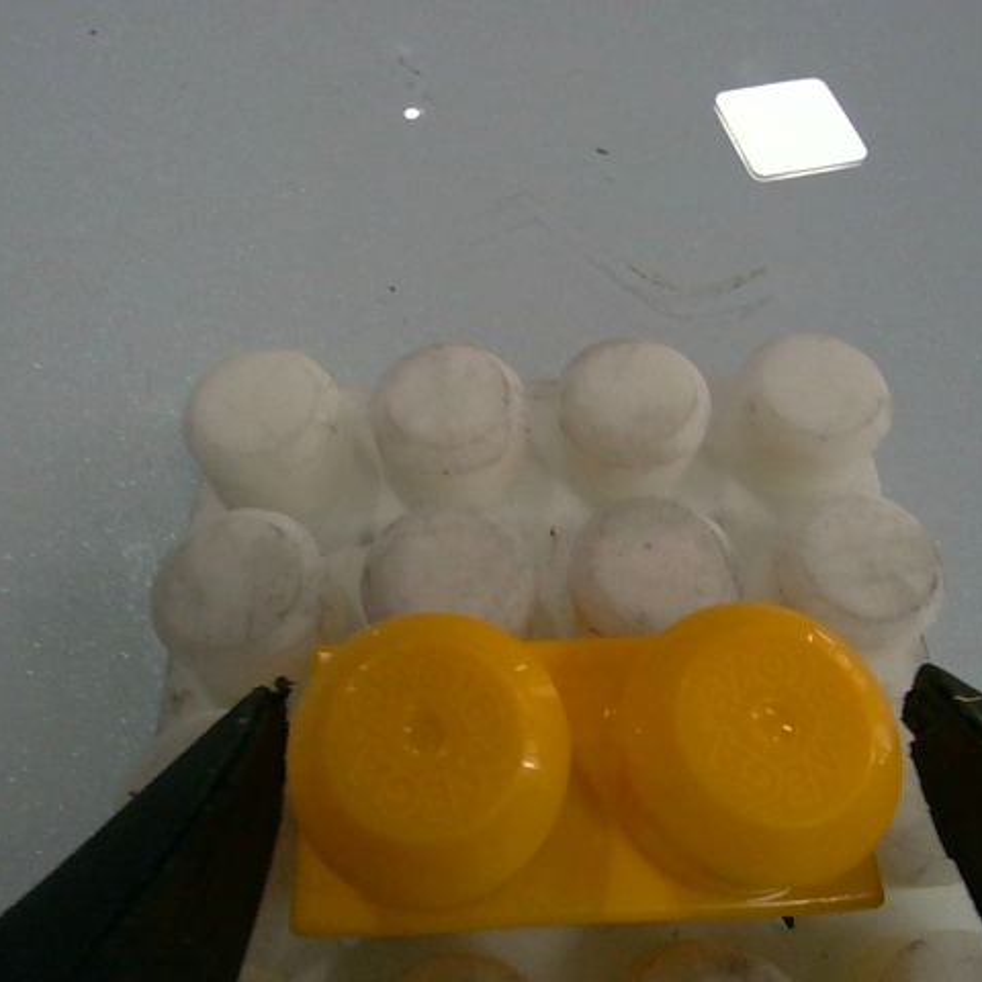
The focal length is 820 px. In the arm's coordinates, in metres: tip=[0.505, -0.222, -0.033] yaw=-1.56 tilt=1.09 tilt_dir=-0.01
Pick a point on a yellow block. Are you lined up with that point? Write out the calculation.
Yellow block: pixel (588, 768)
Spot straight below the gripper: (572, 675)
Gap right in the picture ≈ 0.000 m
Gap up in the picture ≈ -0.014 m
Picture right, in the arm's axes = (cos(yaw), sin(yaw)) = (cos(-1.56), sin(-1.56)) = (0.011, -1.000)
Picture up, in the arm's axes = (-sin(yaw), cos(yaw)) = (1.000, 0.011)
Move = gap right · picture right + gap up · picture up = 0.000 · (0.011, -1.000) + (-0.014) · (1.000, 0.011) = (-0.014, 0.000) m
Target = tip + move = (0.505, -0.222) + (-0.014, 0.000) = (0.491, -0.222) m
Length of the move = √((-0.014)² + 0.000²) = 0.014 m
Lined up (within 0.02 m)? 0.014 < 0.02, so yes
